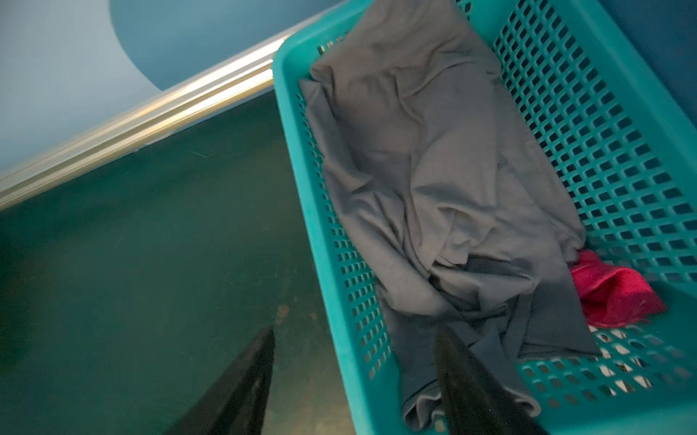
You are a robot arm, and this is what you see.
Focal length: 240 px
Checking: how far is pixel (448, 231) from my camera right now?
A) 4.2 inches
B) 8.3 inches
B) 8.3 inches

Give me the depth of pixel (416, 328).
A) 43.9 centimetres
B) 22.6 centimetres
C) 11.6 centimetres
B) 22.6 centimetres

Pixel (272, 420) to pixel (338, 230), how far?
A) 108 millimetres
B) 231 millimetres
B) 231 millimetres

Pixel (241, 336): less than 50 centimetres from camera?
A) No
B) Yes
B) Yes

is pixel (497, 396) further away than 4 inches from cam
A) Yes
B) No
B) No

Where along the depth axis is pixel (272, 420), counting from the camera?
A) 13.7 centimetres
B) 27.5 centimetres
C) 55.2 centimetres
B) 27.5 centimetres

